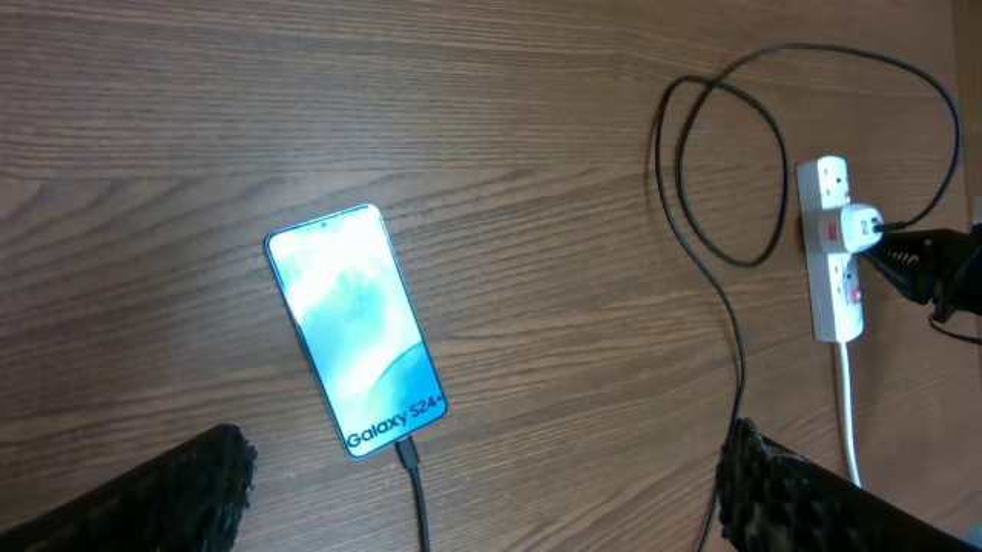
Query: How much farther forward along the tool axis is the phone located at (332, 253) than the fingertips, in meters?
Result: 0.225 m more.
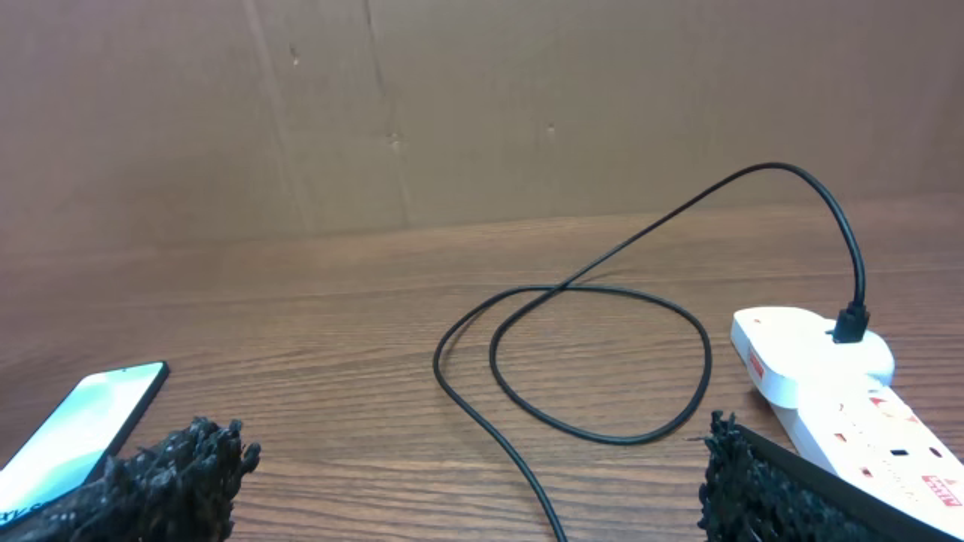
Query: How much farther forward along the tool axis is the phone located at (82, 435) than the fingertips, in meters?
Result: 0.206 m more.
